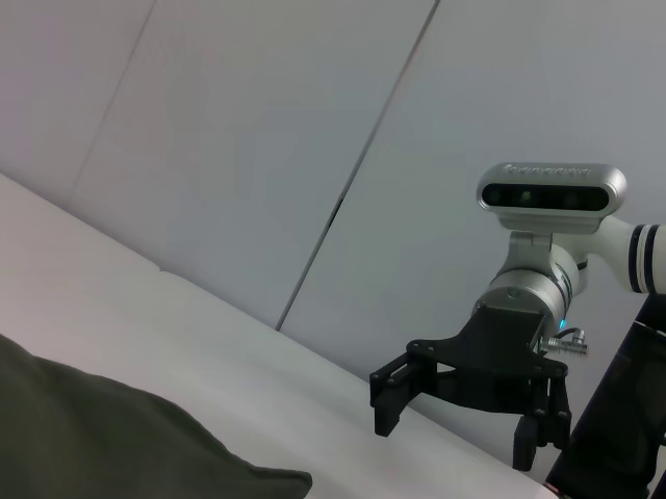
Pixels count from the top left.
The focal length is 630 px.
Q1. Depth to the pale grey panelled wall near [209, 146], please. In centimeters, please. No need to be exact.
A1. The camera sees the pale grey panelled wall near [209, 146] at a depth of 93 cm.

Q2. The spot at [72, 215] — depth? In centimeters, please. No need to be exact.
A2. The spot at [72, 215] is at a depth of 98 cm.

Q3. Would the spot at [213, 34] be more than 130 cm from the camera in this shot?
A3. nope

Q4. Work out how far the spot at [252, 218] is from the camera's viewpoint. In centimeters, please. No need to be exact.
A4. The spot at [252, 218] has a depth from the camera of 91 cm.

